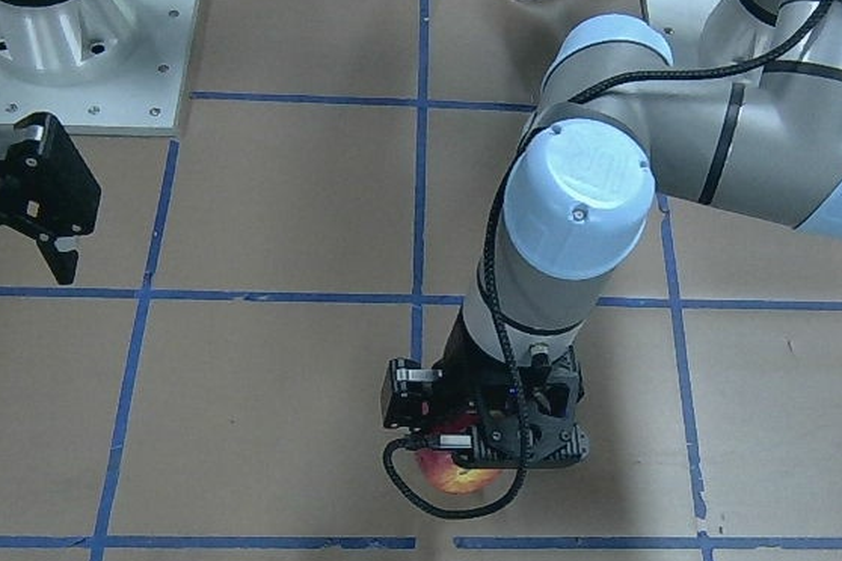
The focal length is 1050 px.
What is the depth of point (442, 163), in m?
1.05
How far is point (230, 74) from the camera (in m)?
1.10
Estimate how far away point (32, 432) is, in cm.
88.7
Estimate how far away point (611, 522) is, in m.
0.87
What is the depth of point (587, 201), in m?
0.54
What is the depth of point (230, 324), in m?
0.95
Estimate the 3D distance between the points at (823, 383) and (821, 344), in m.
0.04
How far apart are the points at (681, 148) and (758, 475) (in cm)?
37.1
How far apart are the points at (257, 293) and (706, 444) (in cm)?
42.8
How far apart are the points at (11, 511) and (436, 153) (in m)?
0.52
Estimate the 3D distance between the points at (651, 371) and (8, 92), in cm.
70.0
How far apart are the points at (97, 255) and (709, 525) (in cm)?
60.8
